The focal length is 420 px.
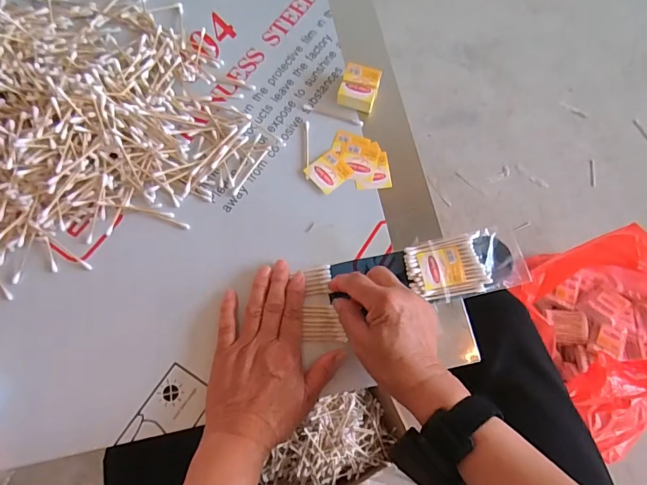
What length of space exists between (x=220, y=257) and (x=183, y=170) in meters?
0.102

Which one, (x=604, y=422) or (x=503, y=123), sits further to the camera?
(x=503, y=123)

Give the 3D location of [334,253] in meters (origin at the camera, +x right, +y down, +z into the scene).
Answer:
(0.011, 0.011, 0.435)

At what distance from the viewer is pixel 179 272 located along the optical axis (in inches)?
16.75

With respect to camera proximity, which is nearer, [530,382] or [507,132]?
[530,382]

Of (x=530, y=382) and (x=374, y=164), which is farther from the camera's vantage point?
(x=374, y=164)

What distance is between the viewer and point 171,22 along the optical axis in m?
0.505

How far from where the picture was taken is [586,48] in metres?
1.083

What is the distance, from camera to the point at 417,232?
0.442 meters

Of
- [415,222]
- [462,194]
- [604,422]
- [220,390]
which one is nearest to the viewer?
[220,390]

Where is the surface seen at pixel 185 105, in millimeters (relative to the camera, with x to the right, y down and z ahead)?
(-153, -152, 471)

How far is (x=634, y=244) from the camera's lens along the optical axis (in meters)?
0.532

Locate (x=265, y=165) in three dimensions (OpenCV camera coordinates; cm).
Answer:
(-6.3, -8.4, 46.1)

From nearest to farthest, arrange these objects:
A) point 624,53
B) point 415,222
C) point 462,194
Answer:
point 415,222
point 462,194
point 624,53

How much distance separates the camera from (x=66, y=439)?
371 millimetres

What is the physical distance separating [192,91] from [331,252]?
240 mm

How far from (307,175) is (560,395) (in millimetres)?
335

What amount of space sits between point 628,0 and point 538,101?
1.462 feet

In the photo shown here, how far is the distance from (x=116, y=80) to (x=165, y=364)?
0.298 metres

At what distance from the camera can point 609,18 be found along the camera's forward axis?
111.8 cm

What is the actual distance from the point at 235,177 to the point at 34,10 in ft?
1.036

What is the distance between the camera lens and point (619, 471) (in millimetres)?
765

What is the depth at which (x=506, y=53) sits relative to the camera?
106.4 cm
